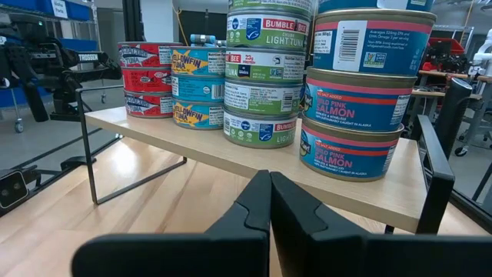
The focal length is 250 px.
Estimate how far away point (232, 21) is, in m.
0.234
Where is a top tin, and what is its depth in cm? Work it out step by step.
Position in the image: (197, 61)
Opposite edges: (197, 75), (198, 47)
Span in pixels = √((198 − 197)² + (75 − 47)²) = 28 px
Actual span ≈ 3.0 cm
Depth = focal length × actual span ÷ span in pixels = 250 × 3.0 ÷ 28 = 26.8 cm
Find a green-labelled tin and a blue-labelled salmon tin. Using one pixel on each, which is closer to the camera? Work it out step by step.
Green-labelled tin: at (267, 99), depth ≈ 23.9 cm
Blue-labelled salmon tin: at (354, 101), depth ≈ 18.0 cm
Depths: 18.0 < 23.9
Closer to the camera: blue-labelled salmon tin
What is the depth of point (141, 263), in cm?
3.5
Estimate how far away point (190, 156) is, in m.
0.248
